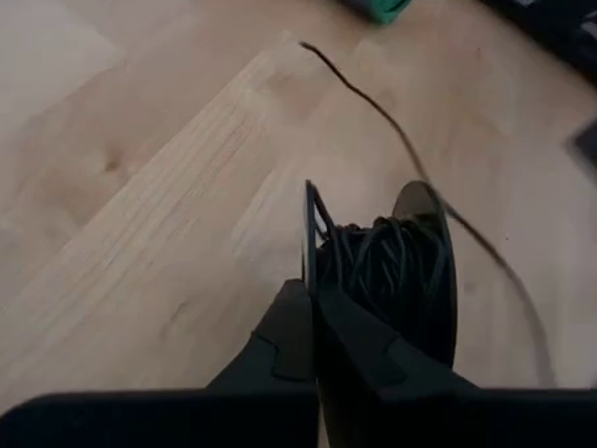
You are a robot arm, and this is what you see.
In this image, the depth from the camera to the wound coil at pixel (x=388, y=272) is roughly 11.9 cm.
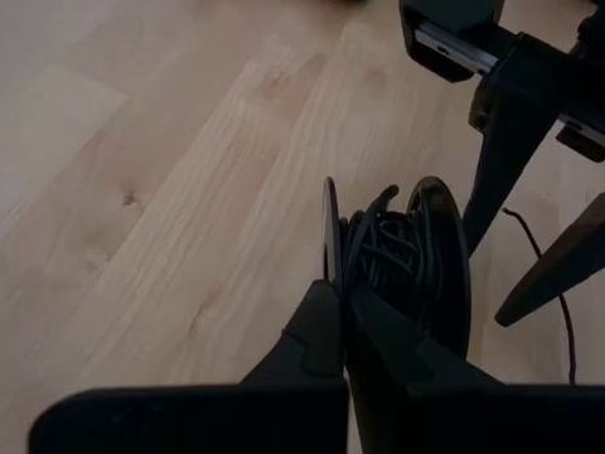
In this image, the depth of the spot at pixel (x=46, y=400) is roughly 14.8 cm.
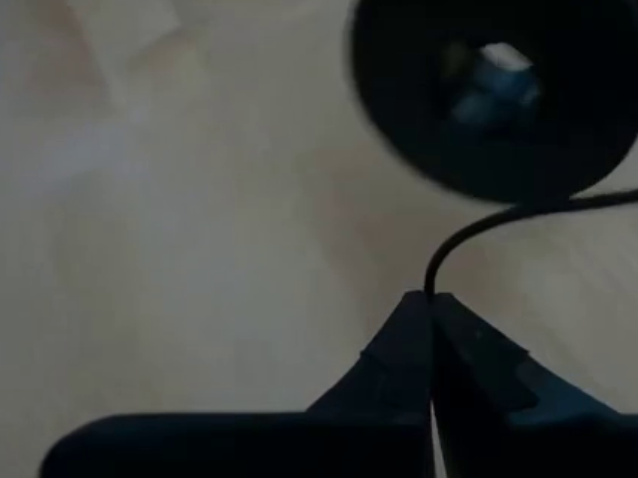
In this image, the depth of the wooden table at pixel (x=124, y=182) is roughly 20.1 cm.
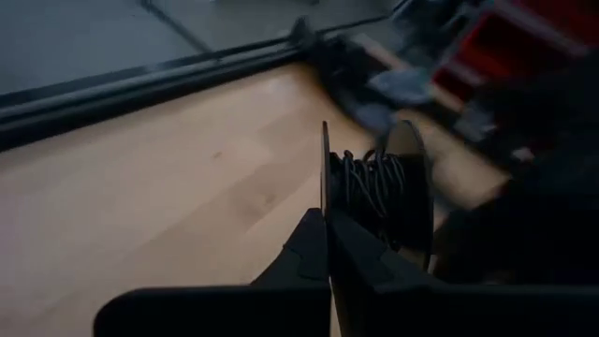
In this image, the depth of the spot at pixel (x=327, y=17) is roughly 320.4 cm.
